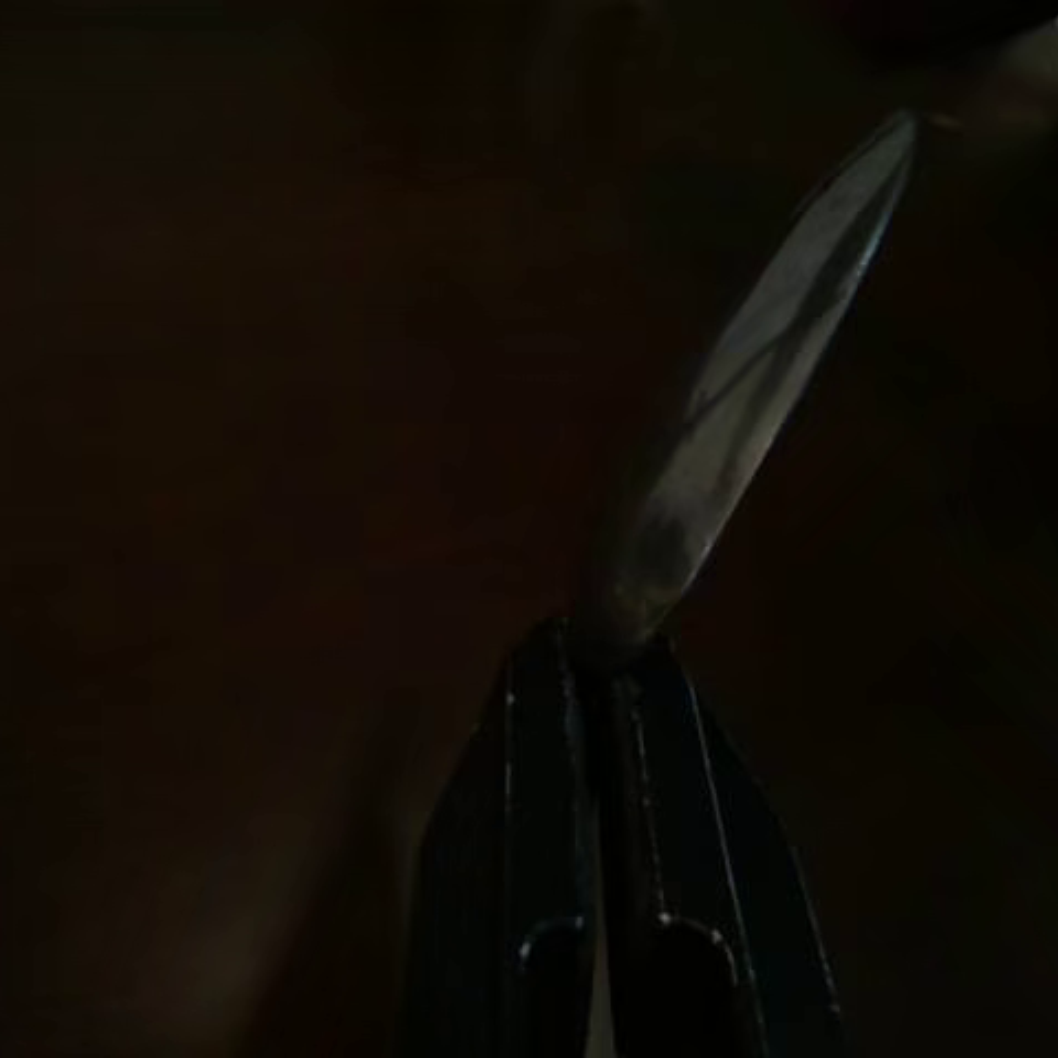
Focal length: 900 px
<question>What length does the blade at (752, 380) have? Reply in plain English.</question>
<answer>I'd guess 6 cm.</answer>
